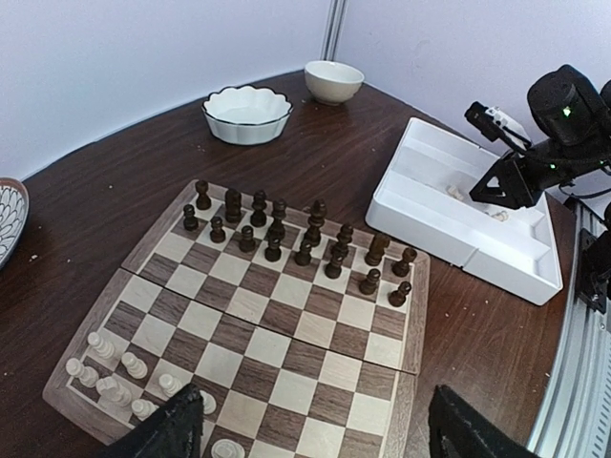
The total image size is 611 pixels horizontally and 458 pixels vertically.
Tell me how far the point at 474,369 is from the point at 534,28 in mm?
632

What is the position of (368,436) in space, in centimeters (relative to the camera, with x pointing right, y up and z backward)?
(4.1, -14.9, -20.9)

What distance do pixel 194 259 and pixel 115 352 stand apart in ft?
0.375

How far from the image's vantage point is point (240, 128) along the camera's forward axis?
1.390 ft

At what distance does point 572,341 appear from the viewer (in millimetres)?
315

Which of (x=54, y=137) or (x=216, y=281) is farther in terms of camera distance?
(x=54, y=137)

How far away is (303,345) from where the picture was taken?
0.825ft

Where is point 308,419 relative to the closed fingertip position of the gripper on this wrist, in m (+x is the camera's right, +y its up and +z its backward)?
(-0.006, -0.081, -0.120)

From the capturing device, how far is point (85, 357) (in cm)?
20.6

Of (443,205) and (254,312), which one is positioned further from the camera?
(443,205)

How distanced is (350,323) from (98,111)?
50.4 centimetres

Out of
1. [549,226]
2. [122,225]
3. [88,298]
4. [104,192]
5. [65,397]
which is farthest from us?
[549,226]

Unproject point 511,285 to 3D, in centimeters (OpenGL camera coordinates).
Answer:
(24.3, -5.8, -34.5)

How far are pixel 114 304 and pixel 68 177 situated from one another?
10.32 inches

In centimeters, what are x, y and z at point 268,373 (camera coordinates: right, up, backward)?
(-3.6, -10.4, -23.2)

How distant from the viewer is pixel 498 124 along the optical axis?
33.4cm

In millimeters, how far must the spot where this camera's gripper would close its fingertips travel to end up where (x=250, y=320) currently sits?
175

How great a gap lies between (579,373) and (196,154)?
1.962 ft

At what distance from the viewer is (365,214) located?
0.402m

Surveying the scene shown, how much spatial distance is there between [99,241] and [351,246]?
0.929 ft

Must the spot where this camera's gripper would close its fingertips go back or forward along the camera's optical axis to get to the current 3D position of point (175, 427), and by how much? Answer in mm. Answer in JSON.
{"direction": "back", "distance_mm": 21}

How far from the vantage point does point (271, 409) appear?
214 millimetres

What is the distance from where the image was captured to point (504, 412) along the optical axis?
0.252 metres

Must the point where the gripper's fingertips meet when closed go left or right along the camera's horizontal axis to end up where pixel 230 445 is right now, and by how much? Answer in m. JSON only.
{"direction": "left", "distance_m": 0.061}

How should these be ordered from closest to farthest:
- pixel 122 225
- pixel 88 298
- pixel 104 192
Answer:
pixel 88 298, pixel 122 225, pixel 104 192

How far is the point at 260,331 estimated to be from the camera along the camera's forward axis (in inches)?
9.99

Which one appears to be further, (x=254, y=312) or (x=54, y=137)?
(x=54, y=137)
